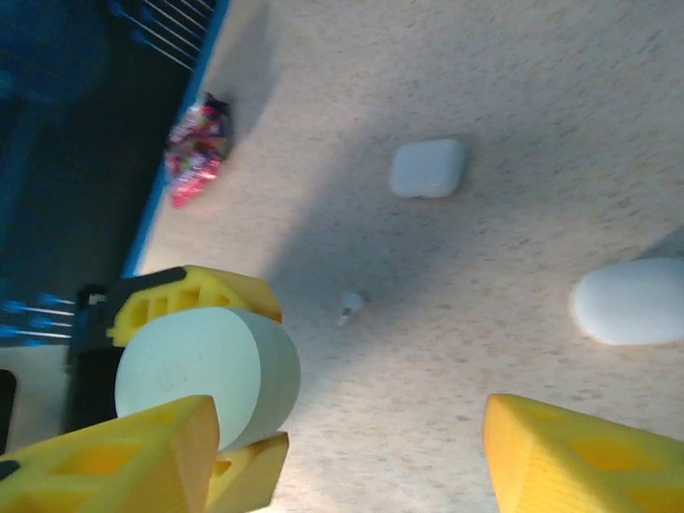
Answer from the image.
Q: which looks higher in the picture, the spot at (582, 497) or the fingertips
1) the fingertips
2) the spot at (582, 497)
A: 1) the fingertips
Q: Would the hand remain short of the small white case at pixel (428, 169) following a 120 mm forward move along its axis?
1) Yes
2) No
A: 1) Yes
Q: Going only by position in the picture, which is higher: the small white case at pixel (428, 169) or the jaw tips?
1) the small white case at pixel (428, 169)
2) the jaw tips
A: 1) the small white case at pixel (428, 169)
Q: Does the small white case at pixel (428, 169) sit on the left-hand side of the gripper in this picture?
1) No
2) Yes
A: 1) No
